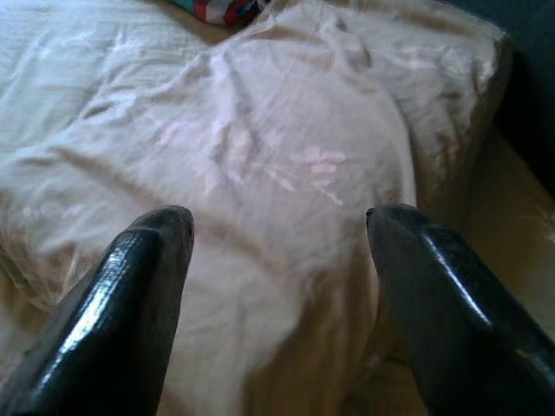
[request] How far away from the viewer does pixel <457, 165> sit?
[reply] Close to 34.0 cm.
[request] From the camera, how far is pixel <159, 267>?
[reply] Close to 6.9 cm.
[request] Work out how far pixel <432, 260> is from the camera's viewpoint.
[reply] Its depth is about 6.7 cm.
